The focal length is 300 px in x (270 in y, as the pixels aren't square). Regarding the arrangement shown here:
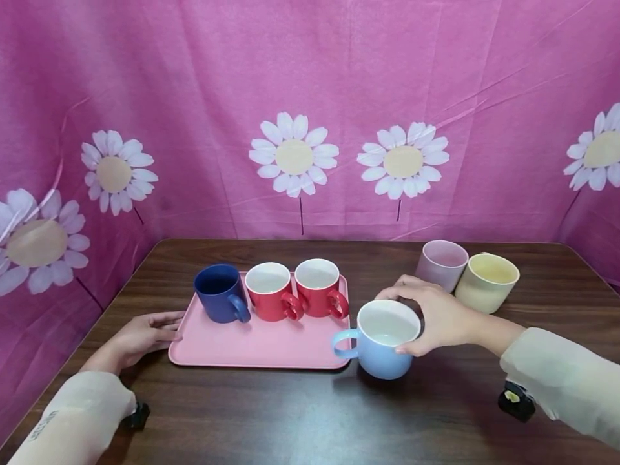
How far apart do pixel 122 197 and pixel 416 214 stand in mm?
652

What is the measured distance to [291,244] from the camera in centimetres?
74.8

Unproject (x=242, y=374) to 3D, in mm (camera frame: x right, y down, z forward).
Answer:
(-106, 248, 469)

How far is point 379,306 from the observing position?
0.42m

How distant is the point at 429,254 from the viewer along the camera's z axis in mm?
563

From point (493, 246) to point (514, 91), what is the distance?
1.188ft

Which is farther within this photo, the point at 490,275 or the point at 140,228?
the point at 140,228

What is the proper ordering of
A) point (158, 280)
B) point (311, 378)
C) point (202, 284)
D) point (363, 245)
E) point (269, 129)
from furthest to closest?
point (363, 245) > point (158, 280) > point (269, 129) > point (202, 284) > point (311, 378)

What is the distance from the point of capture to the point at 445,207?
67.7 centimetres

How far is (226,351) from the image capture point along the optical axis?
0.50 m

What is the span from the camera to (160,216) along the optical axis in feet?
2.38

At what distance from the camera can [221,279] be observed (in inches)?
20.50

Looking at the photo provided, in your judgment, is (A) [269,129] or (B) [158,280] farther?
(B) [158,280]

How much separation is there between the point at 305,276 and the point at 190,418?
11.07 inches

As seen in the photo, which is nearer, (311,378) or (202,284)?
(311,378)

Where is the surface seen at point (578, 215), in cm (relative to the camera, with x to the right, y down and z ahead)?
(60.7, -4.4, 66.8)

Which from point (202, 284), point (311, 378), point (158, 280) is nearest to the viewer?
point (311, 378)

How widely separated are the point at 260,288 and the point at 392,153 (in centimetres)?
39.9

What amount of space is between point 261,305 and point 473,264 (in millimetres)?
385

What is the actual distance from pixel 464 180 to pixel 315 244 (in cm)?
36.9

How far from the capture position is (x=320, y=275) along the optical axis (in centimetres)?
51.9

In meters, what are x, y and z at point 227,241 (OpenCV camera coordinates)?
(-0.211, 0.025, 0.759)

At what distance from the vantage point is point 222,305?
0.52m
